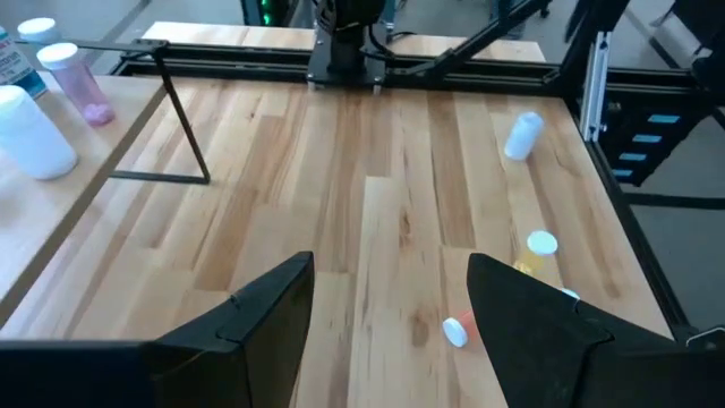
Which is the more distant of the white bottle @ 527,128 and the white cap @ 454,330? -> I think the white bottle.
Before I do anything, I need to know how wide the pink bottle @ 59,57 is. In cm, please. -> Probably around 2.5 cm.
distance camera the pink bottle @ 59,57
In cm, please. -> The depth is 27.2 cm.
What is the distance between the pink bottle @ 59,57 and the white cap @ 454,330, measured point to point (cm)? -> About 39.2 cm.
